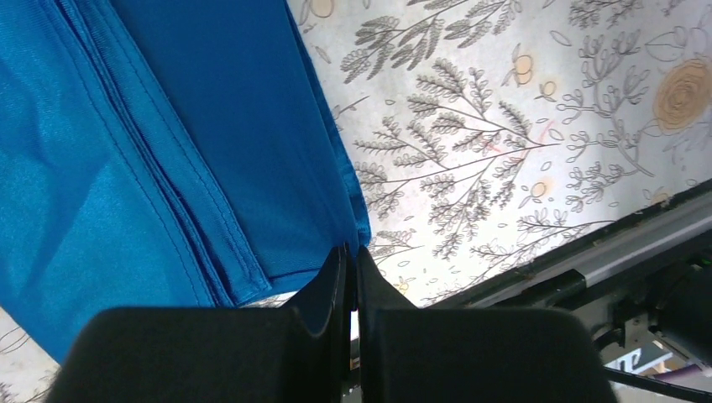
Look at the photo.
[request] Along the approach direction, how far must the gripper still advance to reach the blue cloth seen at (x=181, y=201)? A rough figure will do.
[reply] 2 cm.
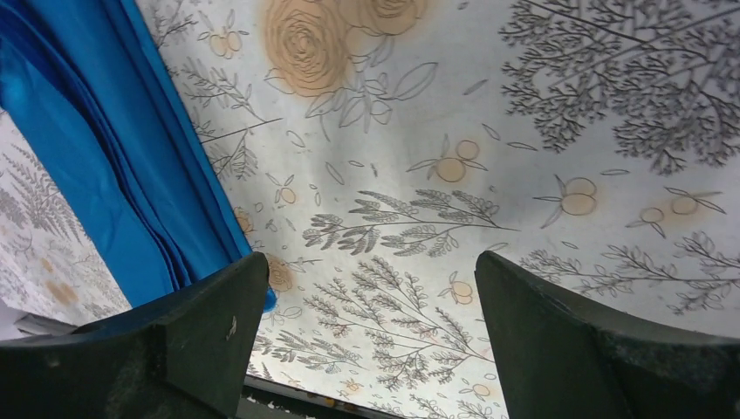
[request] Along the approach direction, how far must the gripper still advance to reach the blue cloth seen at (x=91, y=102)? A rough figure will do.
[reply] 10 cm.
